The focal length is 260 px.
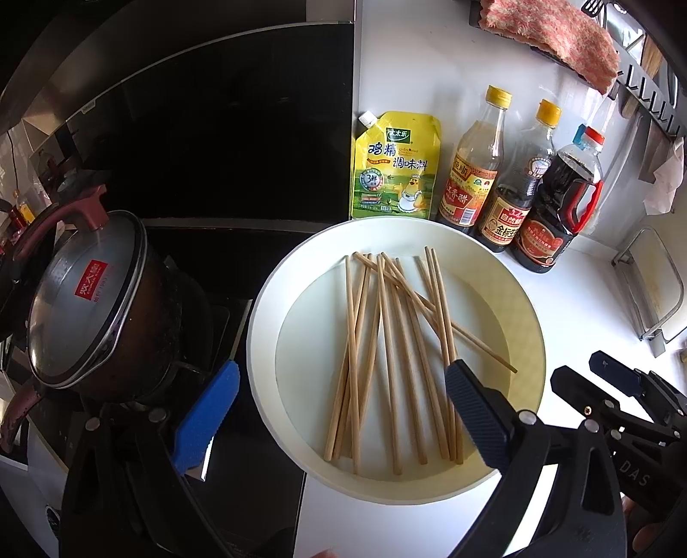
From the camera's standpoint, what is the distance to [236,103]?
0.237 meters

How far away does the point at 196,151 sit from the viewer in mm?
294

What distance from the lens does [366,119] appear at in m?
0.309

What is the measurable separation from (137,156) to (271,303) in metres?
0.357

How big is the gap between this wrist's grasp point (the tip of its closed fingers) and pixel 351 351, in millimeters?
129

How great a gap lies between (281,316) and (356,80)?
28.7cm

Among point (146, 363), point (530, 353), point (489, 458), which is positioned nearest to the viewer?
point (489, 458)

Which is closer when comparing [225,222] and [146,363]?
[146,363]

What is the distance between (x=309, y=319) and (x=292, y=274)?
5.2cm

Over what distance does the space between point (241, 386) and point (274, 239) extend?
0.720 feet

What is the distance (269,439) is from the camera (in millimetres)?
229

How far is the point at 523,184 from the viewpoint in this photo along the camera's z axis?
281 mm

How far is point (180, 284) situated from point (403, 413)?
28.4cm

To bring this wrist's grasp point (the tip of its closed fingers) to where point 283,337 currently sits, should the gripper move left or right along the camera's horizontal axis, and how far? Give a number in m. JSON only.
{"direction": "left", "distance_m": 0.062}

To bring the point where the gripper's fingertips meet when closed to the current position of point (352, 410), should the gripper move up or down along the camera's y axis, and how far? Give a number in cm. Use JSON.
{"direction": "down", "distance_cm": 7.8}

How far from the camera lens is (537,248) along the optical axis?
32.9 centimetres

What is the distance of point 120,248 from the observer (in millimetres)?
162

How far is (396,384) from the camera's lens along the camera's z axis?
0.801 feet

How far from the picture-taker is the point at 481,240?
38.1 cm

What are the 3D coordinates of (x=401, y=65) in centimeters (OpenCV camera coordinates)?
(7.7, -29.1, 24.6)

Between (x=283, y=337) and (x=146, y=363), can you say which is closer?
(x=146, y=363)

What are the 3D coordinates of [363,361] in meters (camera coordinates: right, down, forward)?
(0.021, 0.073, 0.255)

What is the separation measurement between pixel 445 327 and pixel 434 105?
0.976ft

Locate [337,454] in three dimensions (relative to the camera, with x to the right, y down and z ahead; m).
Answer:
(-0.005, 0.149, 0.202)

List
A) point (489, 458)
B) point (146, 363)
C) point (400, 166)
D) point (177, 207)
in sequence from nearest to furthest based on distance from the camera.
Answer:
1. point (489, 458)
2. point (146, 363)
3. point (400, 166)
4. point (177, 207)

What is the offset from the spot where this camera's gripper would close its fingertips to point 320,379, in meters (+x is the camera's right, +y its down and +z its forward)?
(-0.021, 0.055, 0.115)

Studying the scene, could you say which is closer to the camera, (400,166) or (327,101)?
(327,101)
